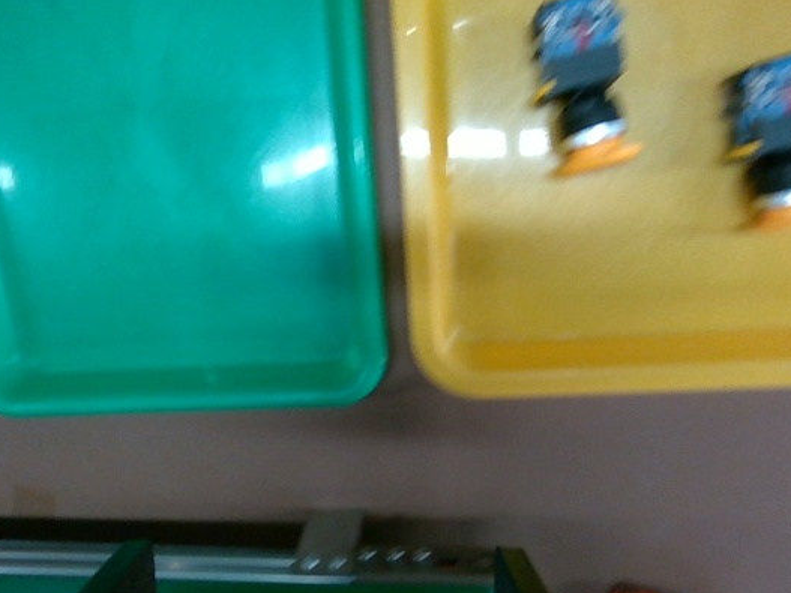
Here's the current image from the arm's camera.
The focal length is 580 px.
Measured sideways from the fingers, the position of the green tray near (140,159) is 11.5 cm left.
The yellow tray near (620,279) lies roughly 23.4 cm from the fingertips.
